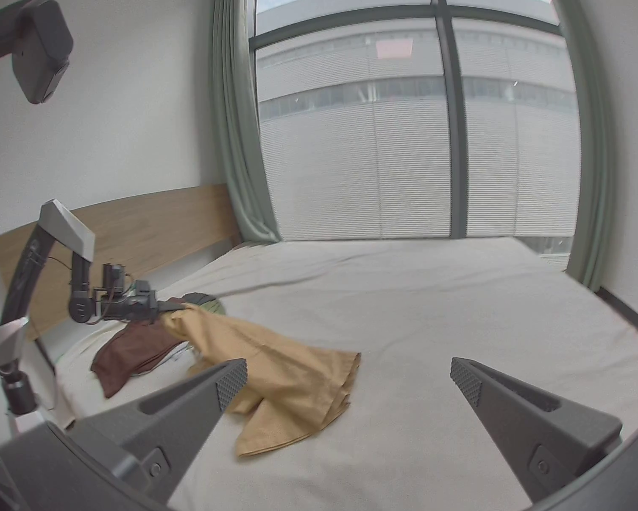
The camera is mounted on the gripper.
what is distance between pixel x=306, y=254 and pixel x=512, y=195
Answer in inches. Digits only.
54.5
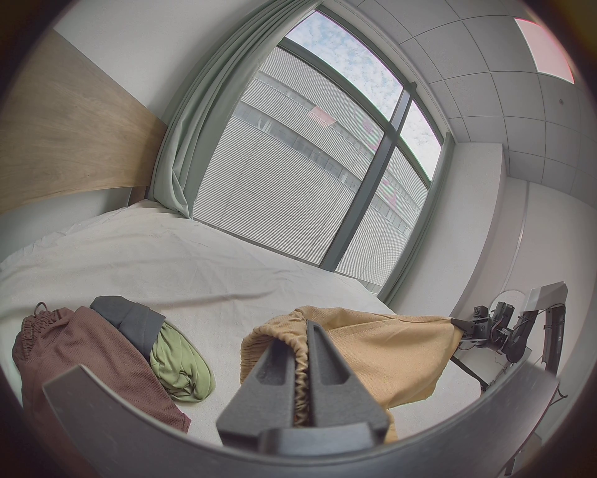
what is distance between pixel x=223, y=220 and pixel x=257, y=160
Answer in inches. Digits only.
19.6
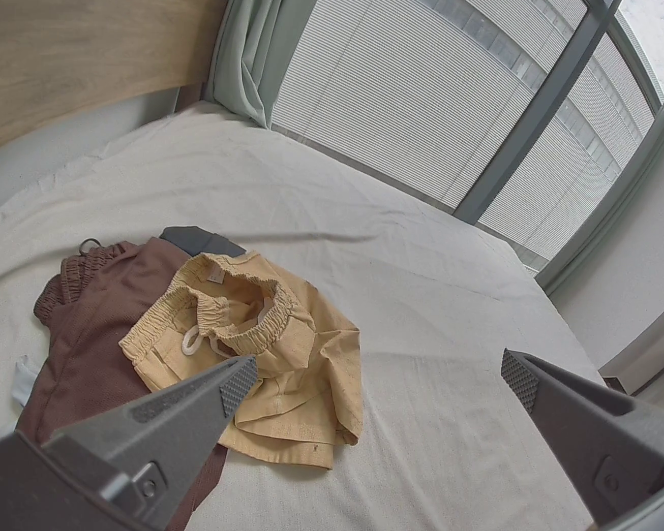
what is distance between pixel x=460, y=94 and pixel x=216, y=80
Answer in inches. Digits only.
46.0
